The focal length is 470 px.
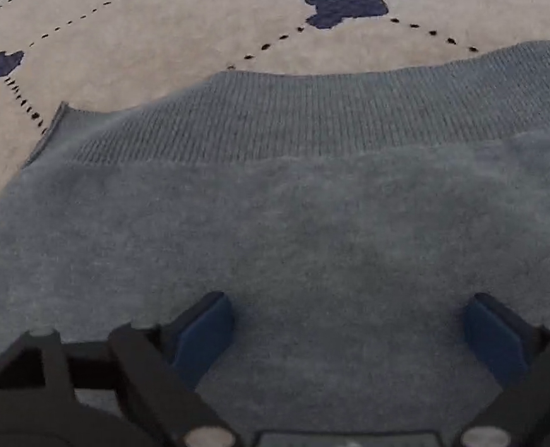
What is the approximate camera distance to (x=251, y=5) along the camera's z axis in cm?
33.5

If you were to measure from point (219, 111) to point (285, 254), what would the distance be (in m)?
0.087

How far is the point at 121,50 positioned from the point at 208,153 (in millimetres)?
173

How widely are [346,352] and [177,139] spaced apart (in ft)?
0.408

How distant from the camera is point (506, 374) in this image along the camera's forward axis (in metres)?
0.101

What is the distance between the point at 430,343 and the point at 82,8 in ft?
1.452

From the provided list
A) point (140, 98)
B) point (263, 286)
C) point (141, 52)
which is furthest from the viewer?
point (141, 52)

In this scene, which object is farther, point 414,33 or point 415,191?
point 414,33

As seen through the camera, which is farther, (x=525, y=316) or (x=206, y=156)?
(x=206, y=156)

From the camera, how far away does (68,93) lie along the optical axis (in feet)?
0.964

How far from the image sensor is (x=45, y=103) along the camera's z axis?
0.293 m

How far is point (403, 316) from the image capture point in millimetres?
145

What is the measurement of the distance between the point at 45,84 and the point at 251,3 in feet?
0.557

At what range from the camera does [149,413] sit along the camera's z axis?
7.3 centimetres

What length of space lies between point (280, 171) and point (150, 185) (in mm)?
57

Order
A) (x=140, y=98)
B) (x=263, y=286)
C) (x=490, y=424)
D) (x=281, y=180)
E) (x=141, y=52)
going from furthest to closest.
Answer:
(x=141, y=52) → (x=140, y=98) → (x=281, y=180) → (x=263, y=286) → (x=490, y=424)

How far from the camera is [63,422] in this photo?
0.066 m

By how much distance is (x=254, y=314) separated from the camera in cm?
15.5

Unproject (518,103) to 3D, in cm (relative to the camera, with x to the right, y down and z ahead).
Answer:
(11.6, -5.7, 20.0)

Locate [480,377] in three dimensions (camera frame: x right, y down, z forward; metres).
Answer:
(0.060, 0.048, 0.127)

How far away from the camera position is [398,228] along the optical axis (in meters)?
0.167

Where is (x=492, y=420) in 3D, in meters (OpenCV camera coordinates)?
(0.031, 0.030, 0.061)

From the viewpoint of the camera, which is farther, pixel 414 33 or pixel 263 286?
pixel 414 33
